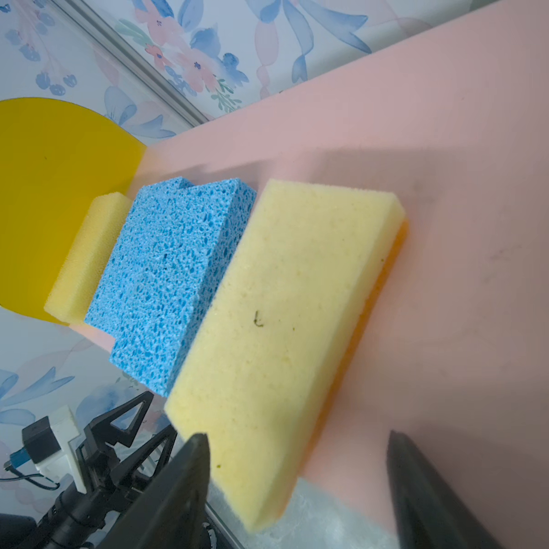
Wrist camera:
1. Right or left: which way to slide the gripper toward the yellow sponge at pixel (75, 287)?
Left, I think.
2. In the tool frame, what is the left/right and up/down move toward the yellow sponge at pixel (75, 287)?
Move the gripper 0.183 m left and 0.037 m down.
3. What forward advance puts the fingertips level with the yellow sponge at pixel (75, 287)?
Something like 0.166 m.
